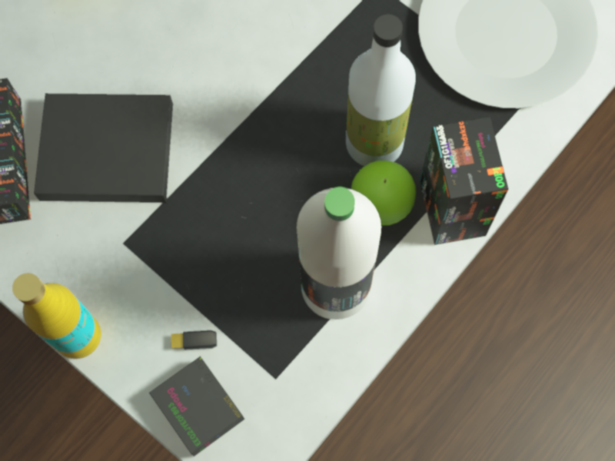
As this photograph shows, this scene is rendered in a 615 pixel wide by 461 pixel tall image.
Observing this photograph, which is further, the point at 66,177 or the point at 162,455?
the point at 162,455

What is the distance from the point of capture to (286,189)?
4.398 ft

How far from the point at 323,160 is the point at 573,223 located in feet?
3.624

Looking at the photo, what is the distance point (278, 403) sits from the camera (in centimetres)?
125.3

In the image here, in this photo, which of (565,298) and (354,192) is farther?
(565,298)

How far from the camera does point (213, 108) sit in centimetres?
137.9

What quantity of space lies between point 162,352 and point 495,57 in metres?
0.592

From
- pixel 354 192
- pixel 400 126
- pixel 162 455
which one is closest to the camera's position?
pixel 354 192

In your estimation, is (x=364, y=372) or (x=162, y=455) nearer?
(x=364, y=372)

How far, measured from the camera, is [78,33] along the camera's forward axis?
4.652 ft

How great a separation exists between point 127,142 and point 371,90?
35.5 centimetres

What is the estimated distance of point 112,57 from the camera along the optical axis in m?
1.406

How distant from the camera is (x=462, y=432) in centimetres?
215.3

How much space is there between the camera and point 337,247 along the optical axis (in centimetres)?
104.4

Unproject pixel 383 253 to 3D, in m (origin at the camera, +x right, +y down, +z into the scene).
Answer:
(0.098, 0.030, 1.311)

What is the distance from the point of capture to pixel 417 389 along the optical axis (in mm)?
2182

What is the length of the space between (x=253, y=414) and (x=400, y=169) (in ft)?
1.154

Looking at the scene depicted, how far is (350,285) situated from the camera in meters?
1.140

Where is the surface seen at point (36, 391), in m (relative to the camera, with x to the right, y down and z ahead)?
(-0.578, 0.344, 2.193)

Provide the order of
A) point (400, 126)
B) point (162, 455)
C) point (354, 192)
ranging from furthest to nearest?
point (162, 455), point (400, 126), point (354, 192)

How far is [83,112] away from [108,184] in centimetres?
10.8

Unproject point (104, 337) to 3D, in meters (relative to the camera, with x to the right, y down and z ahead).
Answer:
(-0.254, 0.134, 1.282)

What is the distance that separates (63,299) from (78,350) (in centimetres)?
12.8
